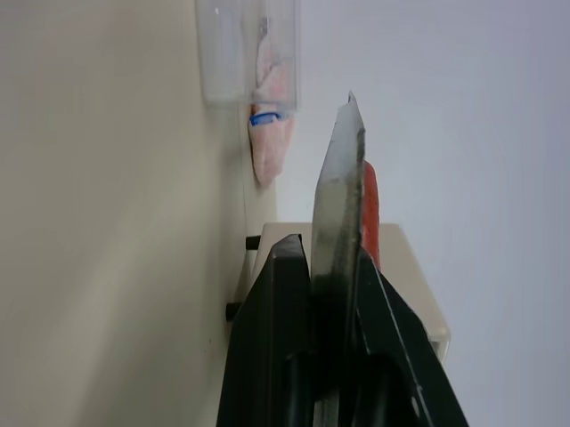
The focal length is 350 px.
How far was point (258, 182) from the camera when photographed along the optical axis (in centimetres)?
40.8

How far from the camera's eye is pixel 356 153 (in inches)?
2.44

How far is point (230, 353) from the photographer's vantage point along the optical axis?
6.2 cm

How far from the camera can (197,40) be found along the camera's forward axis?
0.219m

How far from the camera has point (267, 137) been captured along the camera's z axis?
37.0 centimetres

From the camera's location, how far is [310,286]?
0.224ft

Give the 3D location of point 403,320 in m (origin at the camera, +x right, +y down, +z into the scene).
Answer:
(0.022, 0.019, 0.064)

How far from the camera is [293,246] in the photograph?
84 millimetres

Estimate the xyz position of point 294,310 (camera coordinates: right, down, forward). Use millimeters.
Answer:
(2, 17, 63)

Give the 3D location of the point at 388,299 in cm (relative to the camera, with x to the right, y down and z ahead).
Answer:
(2.0, 1.6, 6.7)

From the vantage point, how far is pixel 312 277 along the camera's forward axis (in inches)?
2.68

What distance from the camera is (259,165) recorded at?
1.255 feet
